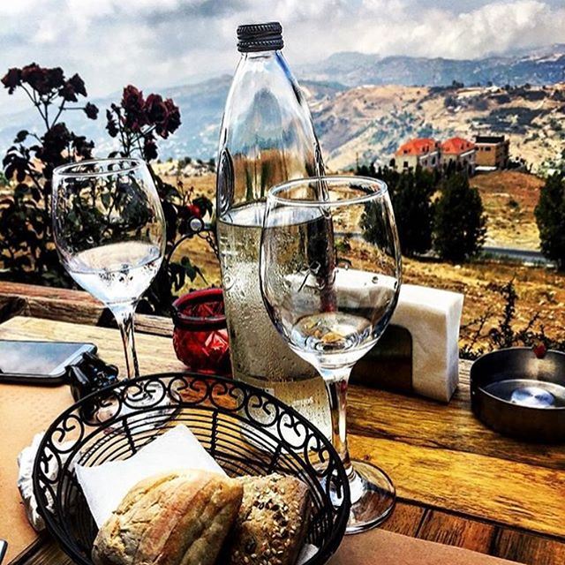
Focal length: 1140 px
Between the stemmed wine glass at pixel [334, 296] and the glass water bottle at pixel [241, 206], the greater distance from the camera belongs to the glass water bottle.
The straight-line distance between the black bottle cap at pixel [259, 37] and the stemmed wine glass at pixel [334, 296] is 194 millimetres.
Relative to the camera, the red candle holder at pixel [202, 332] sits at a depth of 887 millimetres.
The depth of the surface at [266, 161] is 790 millimetres.
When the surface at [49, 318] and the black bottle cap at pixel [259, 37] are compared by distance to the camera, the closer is the black bottle cap at pixel [259, 37].
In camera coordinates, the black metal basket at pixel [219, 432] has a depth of 750 millimetres.
